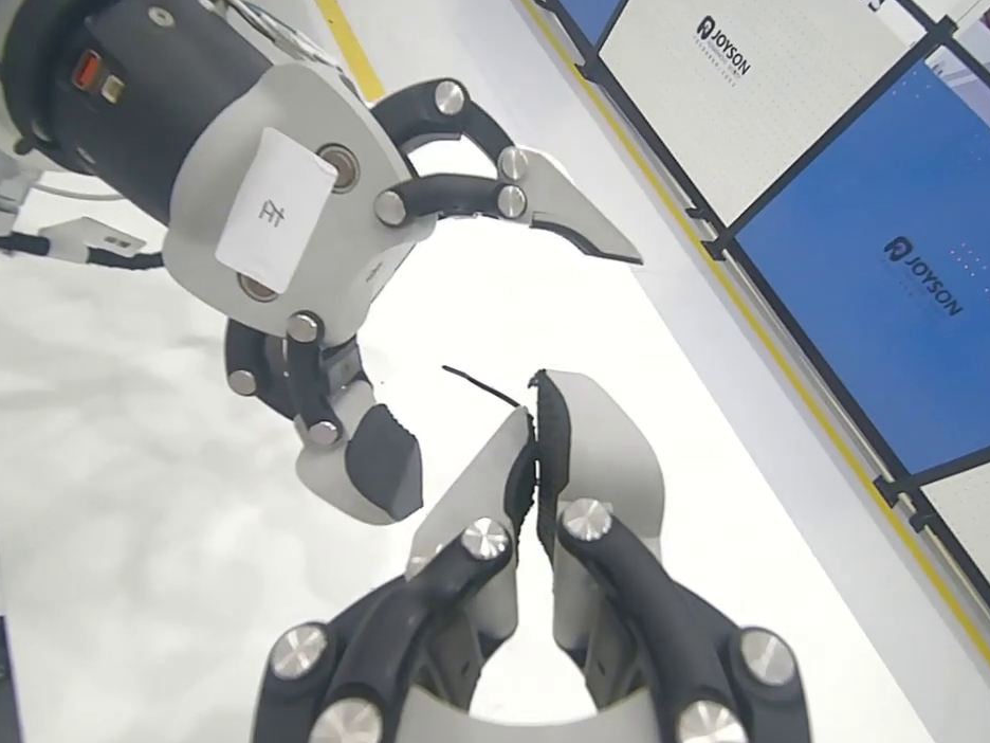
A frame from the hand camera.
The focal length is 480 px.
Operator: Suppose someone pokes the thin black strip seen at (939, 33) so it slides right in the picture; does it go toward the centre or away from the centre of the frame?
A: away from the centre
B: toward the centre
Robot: A: away from the centre
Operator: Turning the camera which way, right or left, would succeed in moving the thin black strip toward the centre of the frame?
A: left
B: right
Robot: B: right
